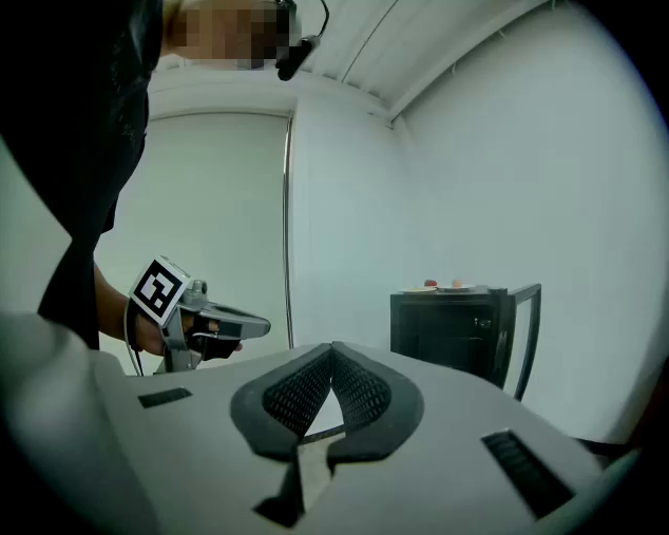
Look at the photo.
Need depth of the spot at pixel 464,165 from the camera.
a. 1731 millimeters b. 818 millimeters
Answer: b. 818 millimeters
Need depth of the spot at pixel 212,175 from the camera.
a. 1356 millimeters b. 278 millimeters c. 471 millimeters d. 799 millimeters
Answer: d. 799 millimeters
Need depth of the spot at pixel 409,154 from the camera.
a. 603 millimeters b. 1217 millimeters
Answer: b. 1217 millimeters
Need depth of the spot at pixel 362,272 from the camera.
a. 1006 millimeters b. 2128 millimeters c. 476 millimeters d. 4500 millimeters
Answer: a. 1006 millimeters
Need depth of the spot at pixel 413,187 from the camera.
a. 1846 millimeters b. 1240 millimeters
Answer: b. 1240 millimeters
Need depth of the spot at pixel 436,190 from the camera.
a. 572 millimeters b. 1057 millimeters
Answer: b. 1057 millimeters
